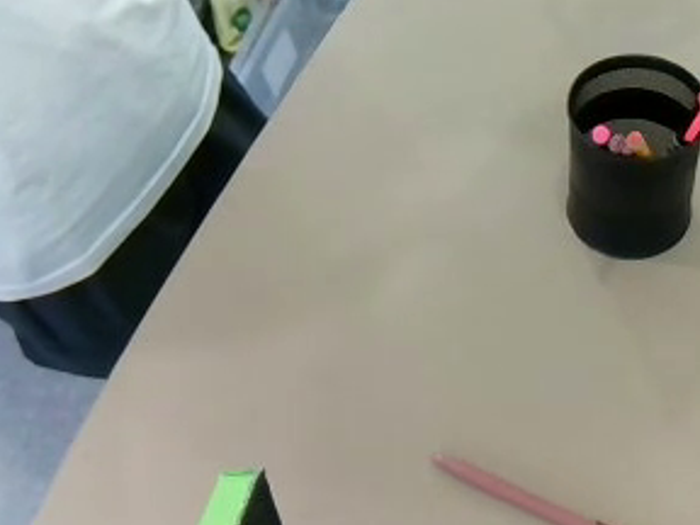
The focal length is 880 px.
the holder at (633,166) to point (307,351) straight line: 22.8 cm
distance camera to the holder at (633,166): 46.1 cm
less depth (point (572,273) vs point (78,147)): Point (572,273)
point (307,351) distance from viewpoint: 54.8 cm
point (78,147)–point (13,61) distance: 10.9 cm
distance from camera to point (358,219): 59.6 cm
